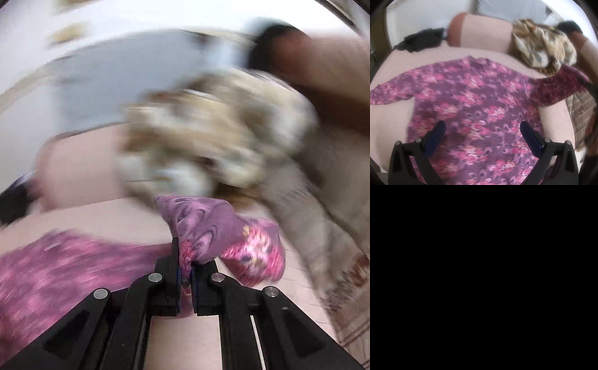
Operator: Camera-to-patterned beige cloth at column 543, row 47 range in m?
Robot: 0.368 metres
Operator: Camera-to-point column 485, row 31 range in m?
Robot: 0.418 metres
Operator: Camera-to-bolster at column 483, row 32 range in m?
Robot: 0.423 metres
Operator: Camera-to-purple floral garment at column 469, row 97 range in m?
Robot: 0.266 metres
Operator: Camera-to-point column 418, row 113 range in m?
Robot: 0.195 metres
